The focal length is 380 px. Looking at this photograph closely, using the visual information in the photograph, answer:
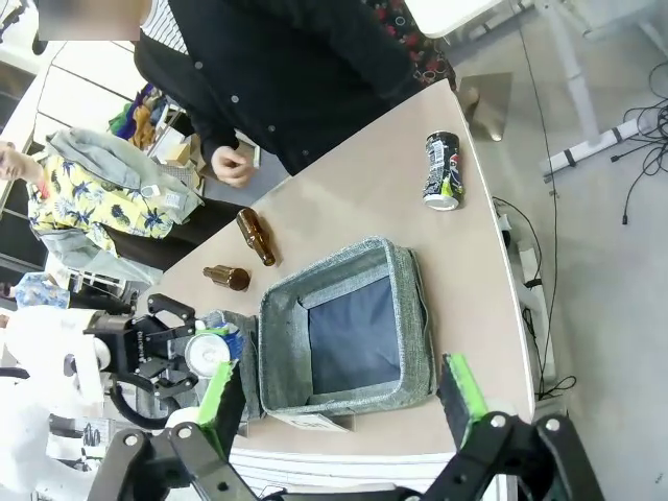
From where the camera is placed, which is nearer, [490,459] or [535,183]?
[490,459]

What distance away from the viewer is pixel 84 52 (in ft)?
12.856

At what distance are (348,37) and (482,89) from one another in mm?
1277

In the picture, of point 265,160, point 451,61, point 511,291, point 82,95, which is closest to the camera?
point 511,291

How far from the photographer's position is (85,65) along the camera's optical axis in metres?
4.018

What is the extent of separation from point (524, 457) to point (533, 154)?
1.519m

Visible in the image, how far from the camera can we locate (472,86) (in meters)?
1.633

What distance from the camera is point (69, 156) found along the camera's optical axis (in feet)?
3.582

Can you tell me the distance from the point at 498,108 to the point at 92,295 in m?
4.883

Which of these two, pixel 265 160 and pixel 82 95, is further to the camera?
pixel 82 95

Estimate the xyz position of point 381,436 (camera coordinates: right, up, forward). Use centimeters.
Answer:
(7.2, -26.5, 50.8)

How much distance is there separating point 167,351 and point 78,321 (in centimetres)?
13.0

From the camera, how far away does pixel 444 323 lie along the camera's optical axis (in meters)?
0.493

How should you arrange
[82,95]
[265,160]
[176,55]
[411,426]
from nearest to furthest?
[411,426] < [176,55] < [265,160] < [82,95]

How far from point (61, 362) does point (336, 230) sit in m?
0.514

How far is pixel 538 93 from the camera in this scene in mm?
1357

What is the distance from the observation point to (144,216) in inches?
49.00

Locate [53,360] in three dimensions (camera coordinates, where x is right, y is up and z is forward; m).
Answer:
(-0.358, -0.132, 0.371)

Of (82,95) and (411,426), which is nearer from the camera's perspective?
(411,426)

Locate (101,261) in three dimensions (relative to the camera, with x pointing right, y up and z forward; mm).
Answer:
(-950, -15, 1335)

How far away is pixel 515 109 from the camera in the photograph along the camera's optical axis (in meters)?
1.428

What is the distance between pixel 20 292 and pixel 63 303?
596mm

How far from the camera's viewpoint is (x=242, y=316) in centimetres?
73.4
